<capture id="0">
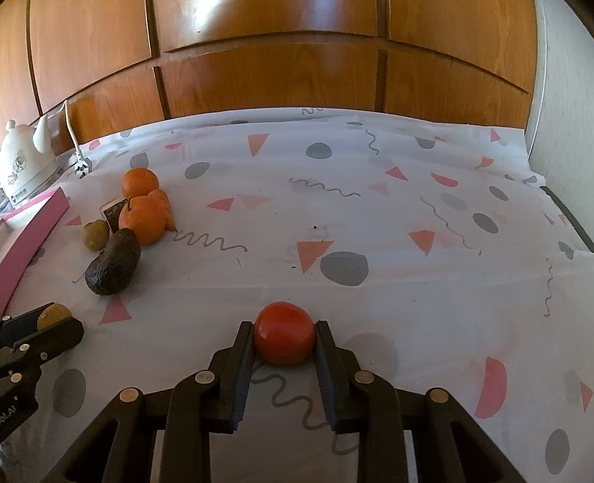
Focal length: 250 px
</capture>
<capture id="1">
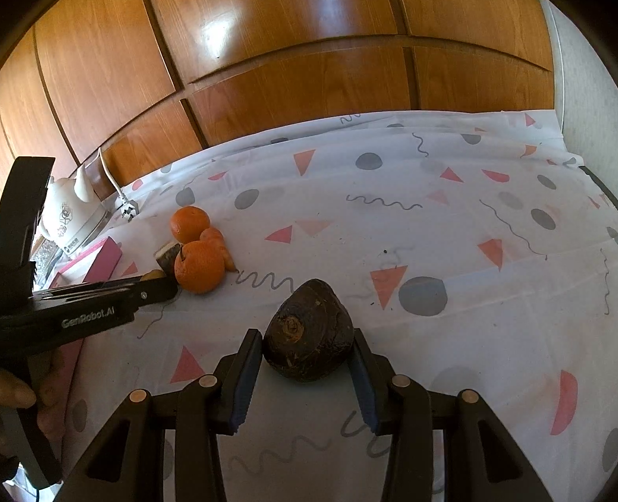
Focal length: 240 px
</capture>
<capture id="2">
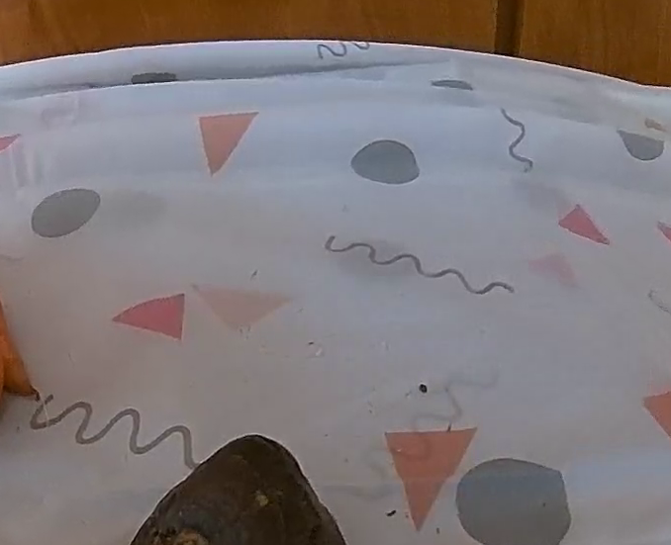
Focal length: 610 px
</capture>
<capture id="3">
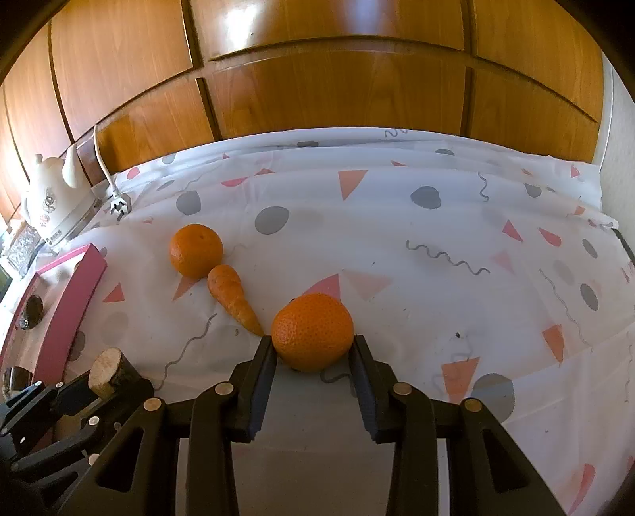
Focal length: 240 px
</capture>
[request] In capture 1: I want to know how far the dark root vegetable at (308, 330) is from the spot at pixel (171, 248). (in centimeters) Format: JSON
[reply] {"value_cm": 13.9}
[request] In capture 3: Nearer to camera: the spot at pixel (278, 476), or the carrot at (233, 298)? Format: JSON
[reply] {"value": "spot at pixel (278, 476)"}
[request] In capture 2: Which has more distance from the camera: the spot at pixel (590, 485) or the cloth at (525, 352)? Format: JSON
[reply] {"value": "cloth at (525, 352)"}
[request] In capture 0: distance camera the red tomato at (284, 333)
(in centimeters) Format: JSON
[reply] {"value_cm": 10.2}
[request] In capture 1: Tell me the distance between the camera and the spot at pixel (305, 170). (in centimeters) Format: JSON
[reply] {"value_cm": 25.7}
